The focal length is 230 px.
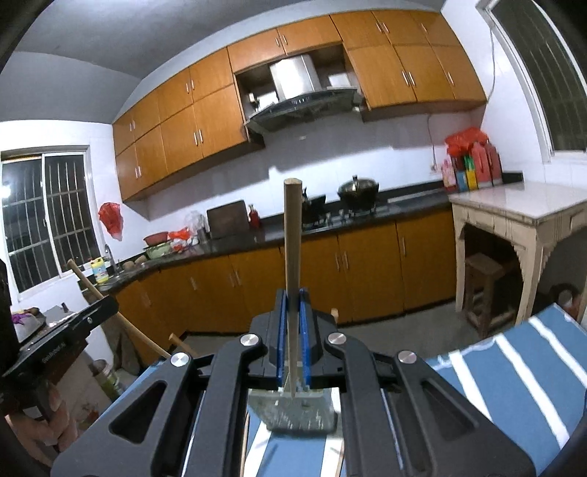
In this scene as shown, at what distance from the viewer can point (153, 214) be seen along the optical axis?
2317 millimetres

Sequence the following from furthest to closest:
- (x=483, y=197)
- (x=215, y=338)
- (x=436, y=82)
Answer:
1. (x=215, y=338)
2. (x=436, y=82)
3. (x=483, y=197)

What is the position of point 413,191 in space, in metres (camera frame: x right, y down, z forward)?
(1.022, -0.395, 1.701)

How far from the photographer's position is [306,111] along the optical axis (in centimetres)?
152.2

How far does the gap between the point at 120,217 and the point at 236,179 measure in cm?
133.3

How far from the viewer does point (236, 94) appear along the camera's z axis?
146.5 centimetres

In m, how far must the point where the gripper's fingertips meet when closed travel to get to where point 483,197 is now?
1.30

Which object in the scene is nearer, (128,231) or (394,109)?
(394,109)

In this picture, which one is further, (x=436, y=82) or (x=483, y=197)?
(x=436, y=82)

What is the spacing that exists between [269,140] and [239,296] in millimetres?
1344

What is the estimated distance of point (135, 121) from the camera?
5.557 feet

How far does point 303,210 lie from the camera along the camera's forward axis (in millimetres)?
1575

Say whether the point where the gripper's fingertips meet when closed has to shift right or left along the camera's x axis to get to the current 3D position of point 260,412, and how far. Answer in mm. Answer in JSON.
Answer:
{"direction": "left", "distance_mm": 54}

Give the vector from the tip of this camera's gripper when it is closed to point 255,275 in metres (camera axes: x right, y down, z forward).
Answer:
(-0.260, 0.224, 1.421)

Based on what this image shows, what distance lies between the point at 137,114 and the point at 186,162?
977 millimetres

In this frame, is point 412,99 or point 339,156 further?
point 339,156

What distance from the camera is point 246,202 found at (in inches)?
80.38

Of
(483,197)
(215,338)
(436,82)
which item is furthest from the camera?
(215,338)

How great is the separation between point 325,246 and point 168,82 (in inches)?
81.93

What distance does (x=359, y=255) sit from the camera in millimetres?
1380

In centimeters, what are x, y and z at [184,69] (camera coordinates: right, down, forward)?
(-100.0, -156.0, 147.2)

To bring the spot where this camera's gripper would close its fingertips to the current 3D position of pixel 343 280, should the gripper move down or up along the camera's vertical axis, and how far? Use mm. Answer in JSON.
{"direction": "down", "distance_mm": 239}

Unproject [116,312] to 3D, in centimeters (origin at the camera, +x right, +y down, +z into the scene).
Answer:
(-16.6, 7.0, 15.6)

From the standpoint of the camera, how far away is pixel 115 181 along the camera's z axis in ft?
6.14

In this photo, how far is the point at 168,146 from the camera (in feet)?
5.52

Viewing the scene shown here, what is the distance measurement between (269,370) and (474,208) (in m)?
1.23

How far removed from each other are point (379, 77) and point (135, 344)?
2.70 meters
